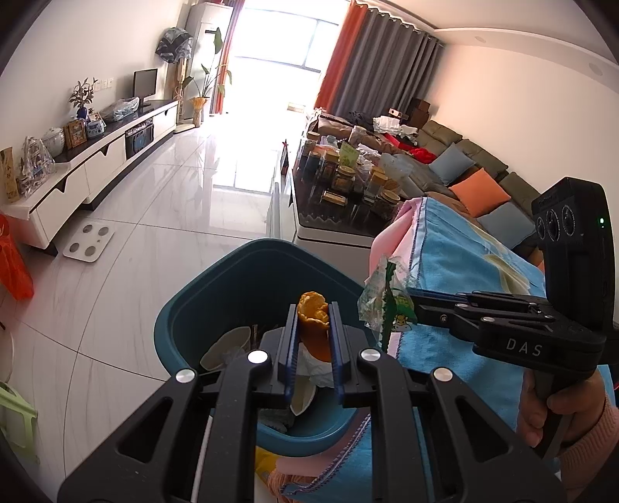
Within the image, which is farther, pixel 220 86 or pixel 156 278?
pixel 220 86

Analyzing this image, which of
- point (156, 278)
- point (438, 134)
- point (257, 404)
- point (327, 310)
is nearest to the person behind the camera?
point (257, 404)

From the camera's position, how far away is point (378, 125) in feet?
8.54

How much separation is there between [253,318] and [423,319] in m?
0.24

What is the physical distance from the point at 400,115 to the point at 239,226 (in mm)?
2928

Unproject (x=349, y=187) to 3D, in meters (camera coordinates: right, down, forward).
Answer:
(0.158, -0.267, 1.015)

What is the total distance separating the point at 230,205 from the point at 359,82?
2815 millimetres

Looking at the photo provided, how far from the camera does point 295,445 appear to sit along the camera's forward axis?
0.423 ft

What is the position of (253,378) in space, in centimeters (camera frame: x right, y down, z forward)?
(-2.0, 4.3, 6.8)

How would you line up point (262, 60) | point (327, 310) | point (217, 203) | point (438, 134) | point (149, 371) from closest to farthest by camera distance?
point (327, 310)
point (149, 371)
point (217, 203)
point (438, 134)
point (262, 60)

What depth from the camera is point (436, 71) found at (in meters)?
2.59

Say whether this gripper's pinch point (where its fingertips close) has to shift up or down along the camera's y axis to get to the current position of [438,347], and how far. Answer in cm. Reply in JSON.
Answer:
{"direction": "down", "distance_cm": 4.9}

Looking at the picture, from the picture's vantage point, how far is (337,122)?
2409mm

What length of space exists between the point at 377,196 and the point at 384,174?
115 mm

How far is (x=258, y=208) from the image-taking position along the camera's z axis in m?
1.52

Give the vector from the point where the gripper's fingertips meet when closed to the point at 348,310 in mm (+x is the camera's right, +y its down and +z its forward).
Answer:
(39, 35, 128)

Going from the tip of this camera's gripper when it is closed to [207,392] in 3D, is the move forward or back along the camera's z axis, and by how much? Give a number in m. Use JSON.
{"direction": "back", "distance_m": 0.069}

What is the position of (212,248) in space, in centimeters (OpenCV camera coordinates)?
(-51.9, 0.4, 113.7)

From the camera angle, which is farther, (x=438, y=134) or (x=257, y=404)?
(x=438, y=134)

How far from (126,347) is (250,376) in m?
0.94

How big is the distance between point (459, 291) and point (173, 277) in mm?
1063

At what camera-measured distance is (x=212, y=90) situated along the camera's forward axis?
8.345 feet

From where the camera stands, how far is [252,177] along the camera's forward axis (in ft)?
6.00

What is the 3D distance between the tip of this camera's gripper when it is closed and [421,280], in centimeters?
14.8

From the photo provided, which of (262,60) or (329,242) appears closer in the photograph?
(329,242)

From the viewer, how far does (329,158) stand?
100.5 centimetres

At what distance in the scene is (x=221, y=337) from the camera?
28.7 centimetres
